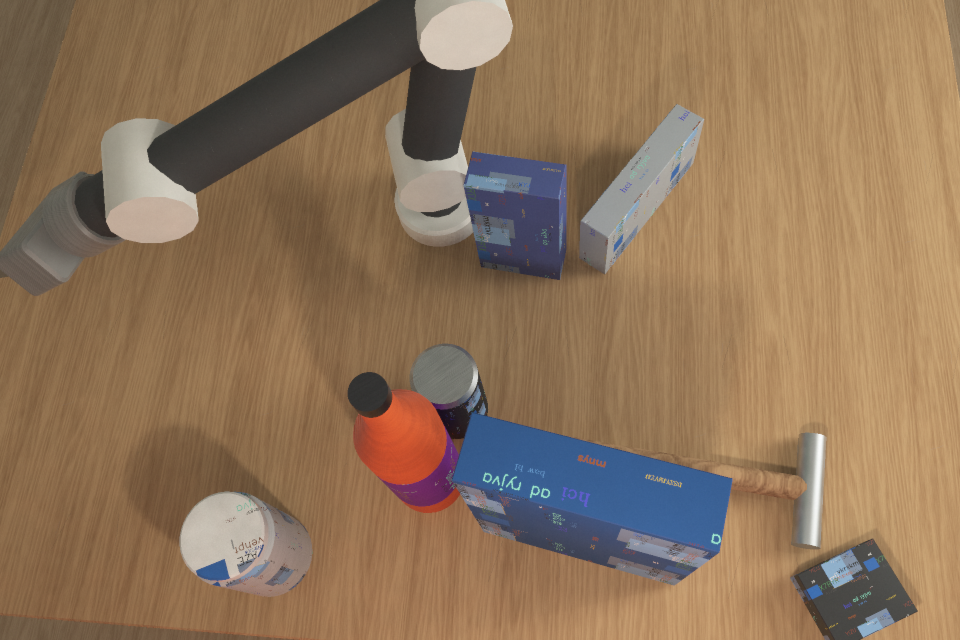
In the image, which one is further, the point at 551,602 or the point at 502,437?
the point at 551,602

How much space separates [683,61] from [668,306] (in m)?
0.33

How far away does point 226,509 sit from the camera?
0.75 m

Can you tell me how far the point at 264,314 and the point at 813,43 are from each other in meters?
0.75

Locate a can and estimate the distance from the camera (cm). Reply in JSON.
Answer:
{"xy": [450, 385], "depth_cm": 80.0}

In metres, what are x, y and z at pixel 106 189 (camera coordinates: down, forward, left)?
(-0.116, 0.756, 0.333)

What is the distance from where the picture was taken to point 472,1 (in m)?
0.66

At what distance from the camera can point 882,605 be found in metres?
0.78

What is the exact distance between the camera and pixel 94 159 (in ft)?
3.57

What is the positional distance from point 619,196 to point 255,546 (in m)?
0.50

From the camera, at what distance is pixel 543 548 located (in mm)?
851

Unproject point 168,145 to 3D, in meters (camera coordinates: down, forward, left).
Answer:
(-0.154, 0.746, 0.274)

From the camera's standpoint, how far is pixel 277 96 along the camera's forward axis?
2.362ft

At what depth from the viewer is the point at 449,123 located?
32.07 inches

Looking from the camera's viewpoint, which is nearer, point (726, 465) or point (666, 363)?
point (726, 465)

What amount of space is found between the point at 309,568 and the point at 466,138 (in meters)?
0.54

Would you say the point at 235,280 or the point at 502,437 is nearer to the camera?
the point at 502,437

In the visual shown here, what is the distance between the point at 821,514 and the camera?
0.82m
